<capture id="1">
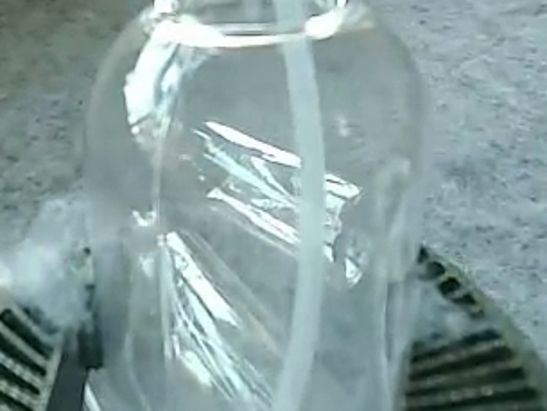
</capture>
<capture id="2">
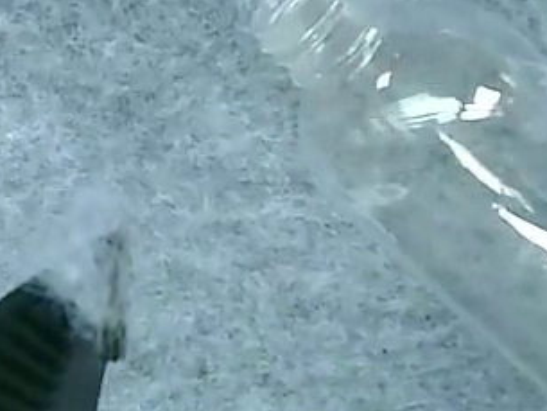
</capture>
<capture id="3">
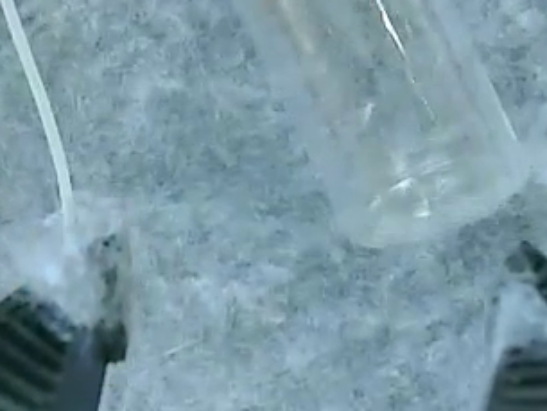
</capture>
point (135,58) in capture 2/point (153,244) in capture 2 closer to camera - Point (135,58) in capture 2.
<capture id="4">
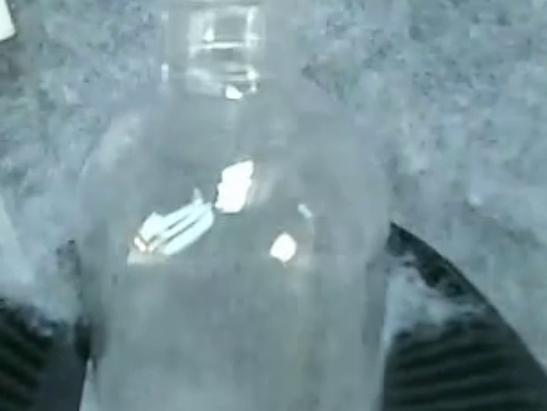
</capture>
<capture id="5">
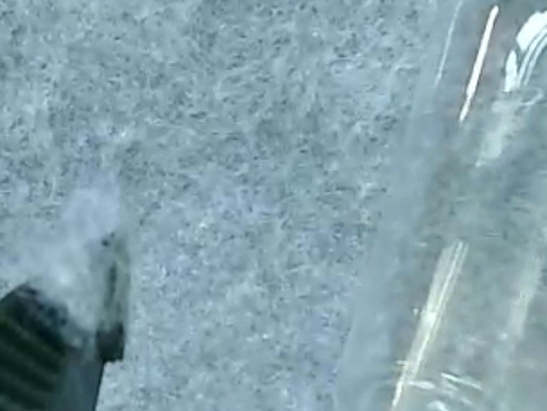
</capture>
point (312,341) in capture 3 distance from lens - 21.7cm.
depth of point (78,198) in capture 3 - 20.5cm.
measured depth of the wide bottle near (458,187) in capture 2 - 17.2cm.
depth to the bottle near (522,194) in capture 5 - 16.9cm.
